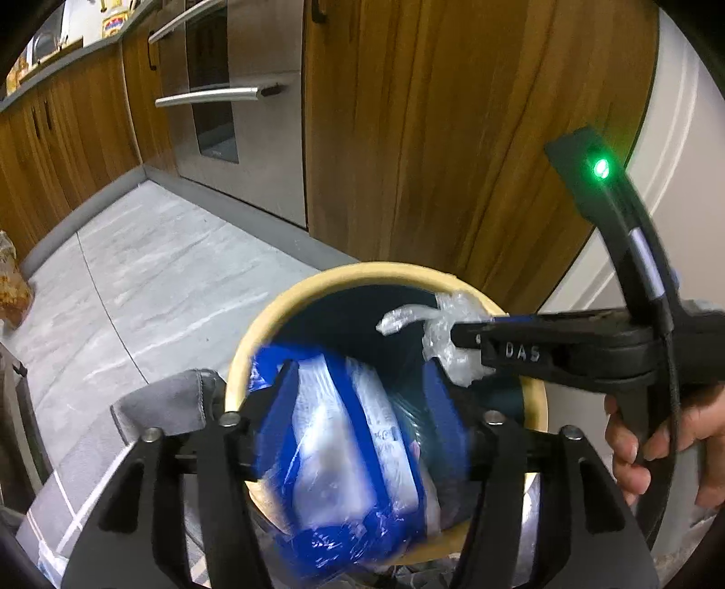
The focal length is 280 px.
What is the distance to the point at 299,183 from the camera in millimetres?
475

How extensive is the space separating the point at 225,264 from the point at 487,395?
2.053 ft

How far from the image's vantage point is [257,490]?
137mm

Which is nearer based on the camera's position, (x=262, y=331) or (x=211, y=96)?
(x=262, y=331)

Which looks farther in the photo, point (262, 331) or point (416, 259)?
point (416, 259)

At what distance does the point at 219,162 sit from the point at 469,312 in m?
0.666

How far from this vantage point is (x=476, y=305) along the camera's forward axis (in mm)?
196

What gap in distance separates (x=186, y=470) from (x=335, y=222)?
1.549 ft

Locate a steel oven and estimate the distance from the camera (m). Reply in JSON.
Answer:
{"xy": [236, 114], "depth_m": 0.433}

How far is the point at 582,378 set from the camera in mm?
66

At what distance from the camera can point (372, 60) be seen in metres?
0.257

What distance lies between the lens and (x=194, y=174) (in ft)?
2.218

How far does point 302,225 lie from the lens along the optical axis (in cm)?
55.2

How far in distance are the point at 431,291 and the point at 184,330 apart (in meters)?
0.504

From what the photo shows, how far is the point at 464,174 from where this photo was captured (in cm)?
30.7

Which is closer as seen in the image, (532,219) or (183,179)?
(532,219)

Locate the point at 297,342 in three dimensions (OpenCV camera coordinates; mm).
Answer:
(-59, 43, 259)

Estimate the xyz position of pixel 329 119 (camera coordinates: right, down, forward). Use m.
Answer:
(-0.045, -0.265, 0.353)
